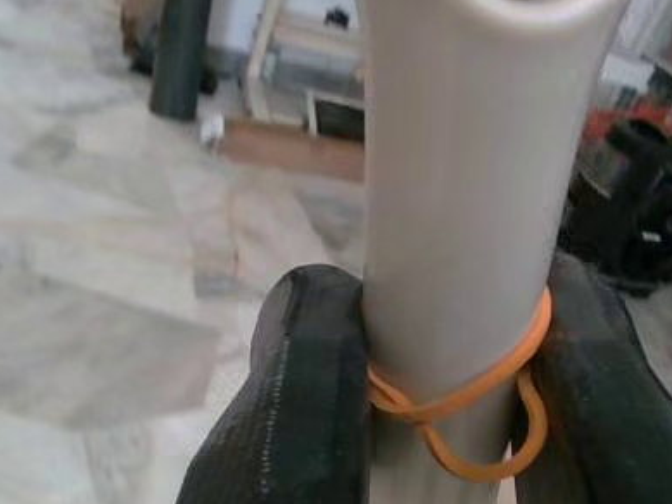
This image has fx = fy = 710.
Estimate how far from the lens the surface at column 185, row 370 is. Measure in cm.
115
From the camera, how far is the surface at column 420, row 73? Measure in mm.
61
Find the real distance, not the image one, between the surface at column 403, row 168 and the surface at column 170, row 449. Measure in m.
1.02
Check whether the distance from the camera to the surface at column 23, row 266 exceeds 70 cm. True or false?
True
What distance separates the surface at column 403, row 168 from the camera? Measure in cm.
7
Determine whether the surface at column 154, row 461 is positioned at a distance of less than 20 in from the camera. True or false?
False
